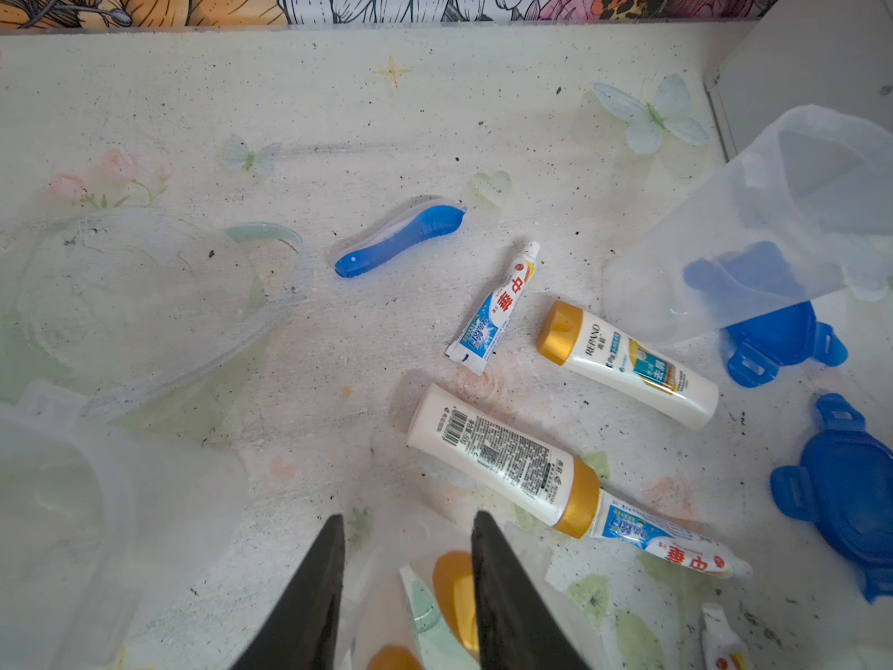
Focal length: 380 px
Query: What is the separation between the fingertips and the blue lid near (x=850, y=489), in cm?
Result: 34.3 cm, roughly.
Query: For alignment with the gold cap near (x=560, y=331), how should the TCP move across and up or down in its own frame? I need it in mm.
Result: The gripper should go 100 mm right and 30 mm down.
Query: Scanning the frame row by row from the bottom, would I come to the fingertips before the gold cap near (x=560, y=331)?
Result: Yes.
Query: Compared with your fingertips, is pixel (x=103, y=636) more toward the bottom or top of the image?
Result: Pixel (x=103, y=636) is closer to the bottom edge than the fingertips.
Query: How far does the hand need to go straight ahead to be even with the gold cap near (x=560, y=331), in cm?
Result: 16.2 cm.
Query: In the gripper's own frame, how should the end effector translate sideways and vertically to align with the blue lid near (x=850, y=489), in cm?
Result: Move 29.8 cm right and 12.2 cm down.
